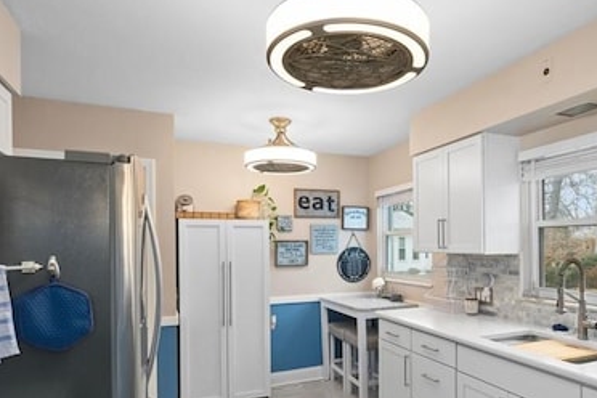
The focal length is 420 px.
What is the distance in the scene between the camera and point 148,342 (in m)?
1.65

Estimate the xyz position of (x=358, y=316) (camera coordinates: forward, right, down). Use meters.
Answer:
(3.60, 0.55, 1.07)

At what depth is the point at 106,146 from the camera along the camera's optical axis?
339 centimetres

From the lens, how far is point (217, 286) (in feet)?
12.1

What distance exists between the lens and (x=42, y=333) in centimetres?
138

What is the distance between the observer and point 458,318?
2.84m

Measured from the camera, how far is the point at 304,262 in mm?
4623

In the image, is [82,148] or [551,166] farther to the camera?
[82,148]

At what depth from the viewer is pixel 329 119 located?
357 cm

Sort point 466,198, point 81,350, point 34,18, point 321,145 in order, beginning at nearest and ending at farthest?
point 81,350 → point 34,18 → point 466,198 → point 321,145

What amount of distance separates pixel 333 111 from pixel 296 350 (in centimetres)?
249

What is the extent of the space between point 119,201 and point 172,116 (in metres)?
2.18

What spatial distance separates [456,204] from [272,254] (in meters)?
2.24

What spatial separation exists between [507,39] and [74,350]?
2360 mm

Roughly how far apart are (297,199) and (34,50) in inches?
107

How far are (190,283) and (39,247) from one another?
2245 millimetres

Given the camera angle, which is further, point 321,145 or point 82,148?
point 321,145

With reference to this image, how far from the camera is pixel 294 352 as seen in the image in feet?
14.1

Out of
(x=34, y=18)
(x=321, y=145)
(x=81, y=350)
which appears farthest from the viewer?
(x=321, y=145)

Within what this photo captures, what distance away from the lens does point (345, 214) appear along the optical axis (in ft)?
15.9

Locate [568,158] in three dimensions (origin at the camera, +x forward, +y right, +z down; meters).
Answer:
(2.46, 1.68, -0.25)

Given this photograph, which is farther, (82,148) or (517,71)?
(82,148)

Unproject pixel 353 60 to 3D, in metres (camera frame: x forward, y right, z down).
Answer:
(1.57, 0.21, -0.50)
